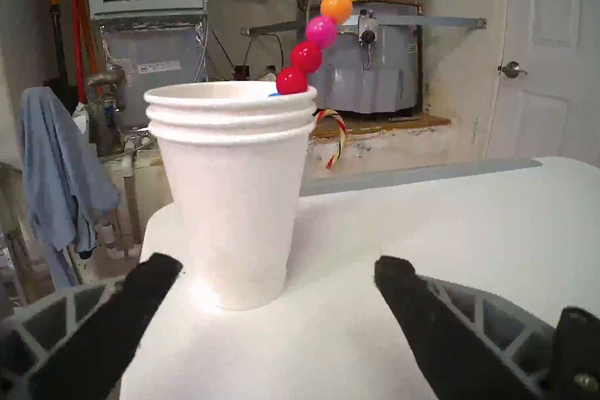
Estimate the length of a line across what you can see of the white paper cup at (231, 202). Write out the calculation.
Physical size ~ 14.2 cm
Edge pixels: (229, 81), (233, 309)
Size in pixels = sqrt((233 - 229)**2 + (309 - 81)**2) = 228 px
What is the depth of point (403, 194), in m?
0.34
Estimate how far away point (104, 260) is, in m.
1.12
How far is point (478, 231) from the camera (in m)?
0.27
